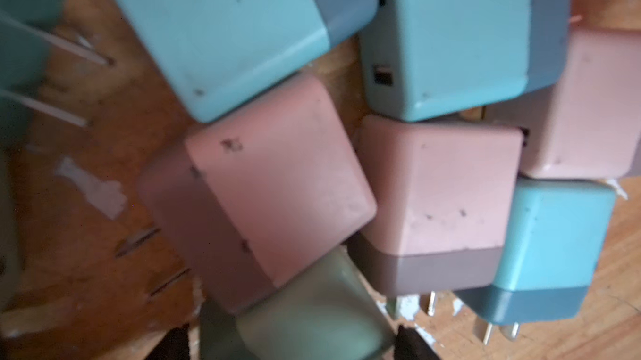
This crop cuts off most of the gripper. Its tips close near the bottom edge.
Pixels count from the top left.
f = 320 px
tool tip to the mint plug at (310, 315): 0.8 in
